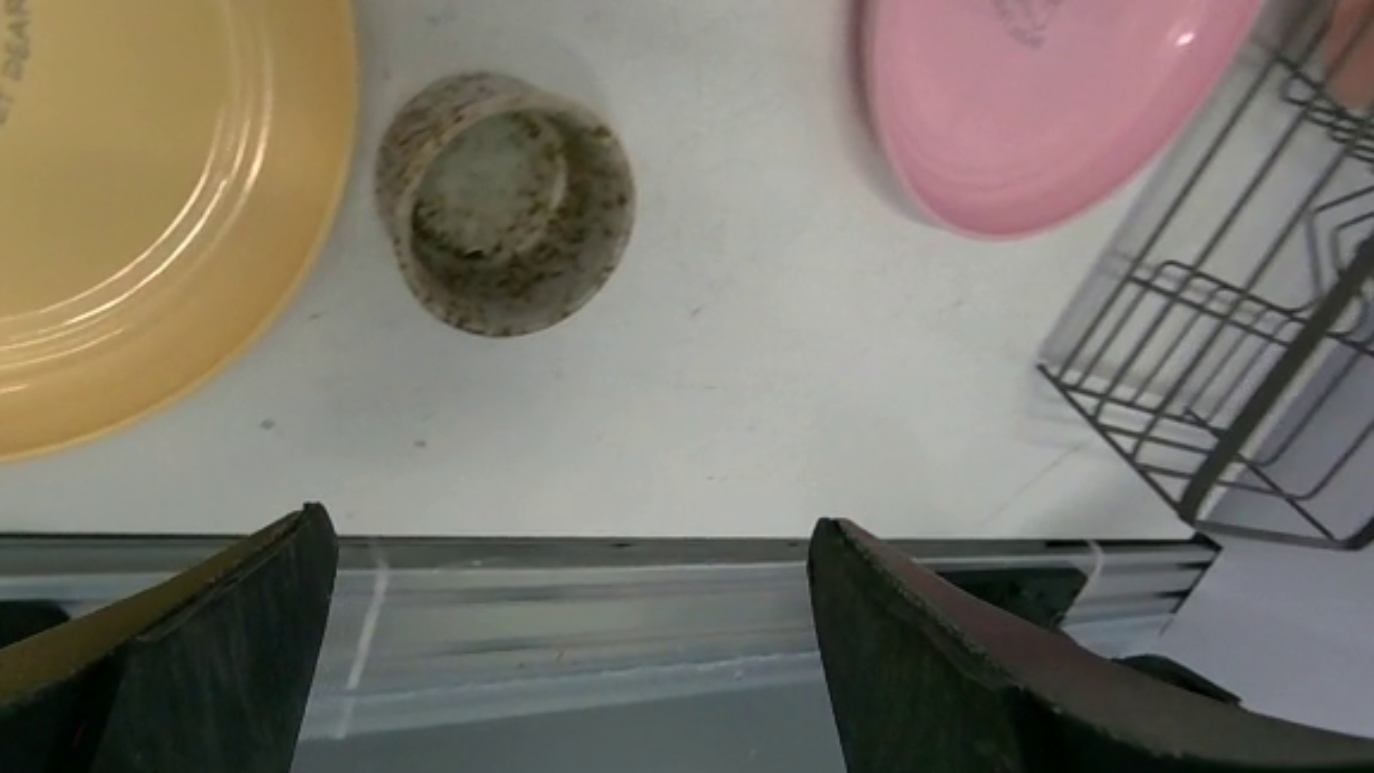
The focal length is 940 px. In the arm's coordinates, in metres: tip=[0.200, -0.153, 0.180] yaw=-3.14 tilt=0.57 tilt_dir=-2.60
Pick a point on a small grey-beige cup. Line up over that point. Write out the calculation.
Small grey-beige cup: pixel (504, 201)
Where the gripper would land: (335, 224)
Gap right in the picture ~ 0.057 m
Gap up in the picture ~ -0.010 m (measured parallel to the ground, though from here the point appears above the landing spot)
Picture right, in the arm's axes = (cos(yaw), sin(yaw)) = (cos(-3.14), sin(-3.14)) = (-1.000, -0.002)
Picture up, in the arm's axes = (-sin(yaw), cos(yaw)) = (0.002, -1.000)
Move = gap right * picture right + gap up * picture up = 0.057 * (-1.000, -0.002) + (-0.010) * (0.002, -1.000) = (-0.057, 0.010) m
New position = tip + move = (0.200, -0.153) + (-0.057, 0.010) = (0.143, -0.143) m
Distance to move = sqrt((-0.057)**2 + 0.010**2) = 0.058 m
Already lined up (within 0.02 m)? 0.058 >= 0.02, so no
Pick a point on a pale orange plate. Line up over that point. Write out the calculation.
Pale orange plate: pixel (39, 153)
Where the gripper would land: (335, 224)
Gap right in the picture ~ -0.065 m
Gap up in the picture ~ 0.023 m
Picture right, in the arm's axes = (cos(yaw), sin(yaw)) = (cos(-3.14), sin(-3.14)) = (-1.000, -0.002)
Picture up, in the arm's axes = (-sin(yaw), cos(yaw)) = (0.002, -1.000)
Move = gap right * picture right + gap up * picture up = -0.065 * (-1.000, -0.002) + 0.023 * (0.002, -1.000) = (0.065, -0.023) m
New position = tip + move = (0.200, -0.153) + (0.065, -0.023) = (0.265, -0.176) m
Distance to move = sqrt(0.065**2 + (-0.023)**2) = 0.069 m
Already lined up (within 0.02 m)? 0.069 >= 0.02, so no
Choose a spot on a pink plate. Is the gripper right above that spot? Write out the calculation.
Pink plate: pixel (1077, 10)
Where the gripper would land: (335, 224)
Gap right in the picture ~ 0.302 m
Gap up in the picture ~ 0.029 m
Picture right, in the arm's axes = (cos(yaw), sin(yaw)) = (cos(-3.14), sin(-3.14)) = (-1.000, -0.002)
Picture up, in the arm's axes = (-sin(yaw), cos(yaw)) = (0.002, -1.000)
Move = gap right * picture right + gap up * picture up = 0.302 * (-1.000, -0.002) + 0.029 * (0.002, -1.000) = (-0.302, -0.030) m
New position = tip + move = (0.200, -0.153) + (-0.302, -0.030) = (-0.102, -0.183) m
Distance to move = sqrt((-0.302)**2 + (-0.030)**2) = 0.303 m
Lined up (within 0.02 m)? 0.303 >= 0.02, so no
